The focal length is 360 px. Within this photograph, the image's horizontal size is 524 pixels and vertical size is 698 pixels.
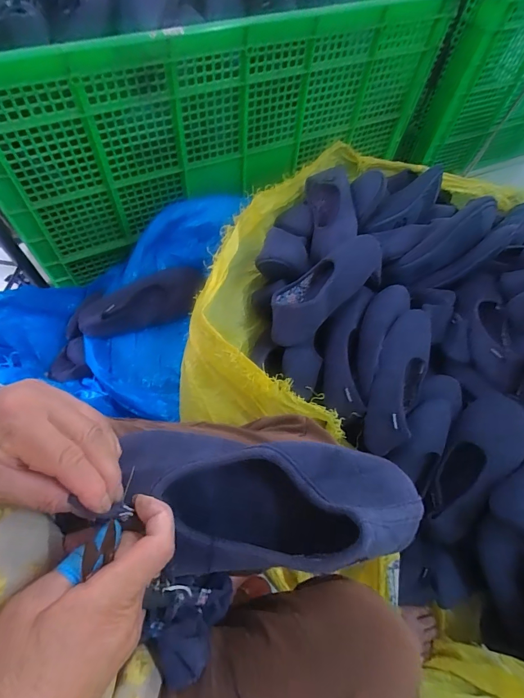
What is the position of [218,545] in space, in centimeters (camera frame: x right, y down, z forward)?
(-3.0, 13.3, 24.5)

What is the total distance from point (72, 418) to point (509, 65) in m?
1.391

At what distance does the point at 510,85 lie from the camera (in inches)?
41.97

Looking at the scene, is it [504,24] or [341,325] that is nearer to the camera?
[341,325]

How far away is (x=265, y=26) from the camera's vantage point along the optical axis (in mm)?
626

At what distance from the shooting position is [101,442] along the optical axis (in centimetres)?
24.2

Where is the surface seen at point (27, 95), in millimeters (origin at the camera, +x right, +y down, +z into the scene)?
(-366, -397, 567)

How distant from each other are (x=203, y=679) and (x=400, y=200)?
84.6cm

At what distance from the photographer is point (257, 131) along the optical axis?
2.652ft

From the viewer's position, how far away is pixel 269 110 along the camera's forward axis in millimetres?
783

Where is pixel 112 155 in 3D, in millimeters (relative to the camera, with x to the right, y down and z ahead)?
(-292, -377, 708)

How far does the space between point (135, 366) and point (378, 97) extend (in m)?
0.870

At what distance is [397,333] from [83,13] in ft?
2.764

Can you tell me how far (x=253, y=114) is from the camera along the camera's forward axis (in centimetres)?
78.2

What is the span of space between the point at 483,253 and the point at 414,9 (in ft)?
1.694

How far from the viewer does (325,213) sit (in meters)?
0.797

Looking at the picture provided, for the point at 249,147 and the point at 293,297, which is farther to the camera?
the point at 249,147

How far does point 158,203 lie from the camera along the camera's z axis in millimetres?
839

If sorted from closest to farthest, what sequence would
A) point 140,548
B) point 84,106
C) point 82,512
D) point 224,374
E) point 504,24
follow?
point 140,548
point 82,512
point 224,374
point 84,106
point 504,24

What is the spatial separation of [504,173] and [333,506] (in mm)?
1655

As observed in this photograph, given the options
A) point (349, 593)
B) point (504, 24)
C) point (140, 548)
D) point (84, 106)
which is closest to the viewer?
point (140, 548)

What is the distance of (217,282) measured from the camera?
1.894 ft

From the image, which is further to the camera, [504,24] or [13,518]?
[504,24]
